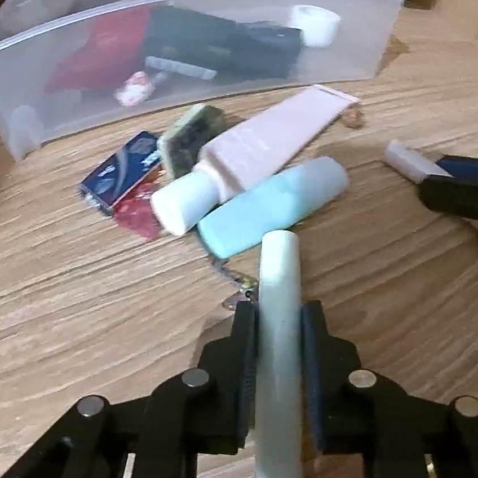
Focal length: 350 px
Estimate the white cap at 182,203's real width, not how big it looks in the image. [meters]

About 0.020 m

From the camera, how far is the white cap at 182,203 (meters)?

About 0.135 m

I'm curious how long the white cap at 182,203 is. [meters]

About 0.028 m

